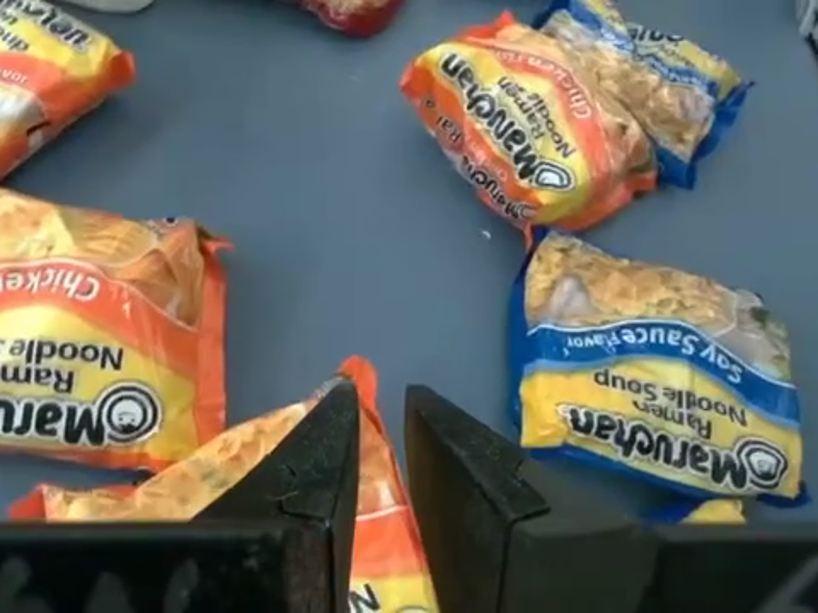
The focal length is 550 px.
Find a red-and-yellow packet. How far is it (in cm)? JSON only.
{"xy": [549, 147], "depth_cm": 27.1}
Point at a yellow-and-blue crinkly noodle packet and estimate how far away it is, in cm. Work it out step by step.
Location: (651, 380)
Edges: (510, 332), (798, 411)
Span in the image = √((798 - 510)² + (411 - 332)²) = 299 px
True span ≈ 12.4 cm
Distance = focal length · true span / span in the image = 550 · 12.4 / 299 = 22.8 cm
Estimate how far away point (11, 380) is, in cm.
19.0
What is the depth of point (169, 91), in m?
0.31
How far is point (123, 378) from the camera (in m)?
0.20
